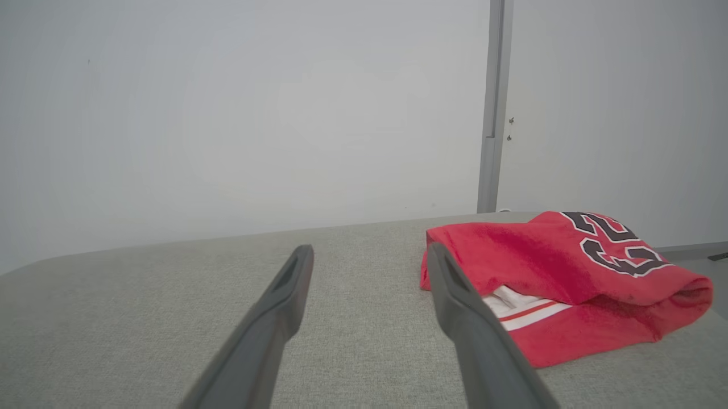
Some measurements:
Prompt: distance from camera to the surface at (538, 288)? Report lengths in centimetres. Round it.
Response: Maybe 25 cm.

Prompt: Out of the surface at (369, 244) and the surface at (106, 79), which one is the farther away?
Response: The surface at (106, 79) is the more distant one.

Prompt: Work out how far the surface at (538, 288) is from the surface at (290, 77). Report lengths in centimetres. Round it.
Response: Roughly 55 cm.

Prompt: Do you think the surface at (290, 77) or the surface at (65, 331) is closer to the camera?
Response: The surface at (65, 331) is closer.

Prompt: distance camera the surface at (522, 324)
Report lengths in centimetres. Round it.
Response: Its depth is about 24 cm.

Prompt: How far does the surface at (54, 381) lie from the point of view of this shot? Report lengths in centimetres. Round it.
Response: Looks like 26 cm.

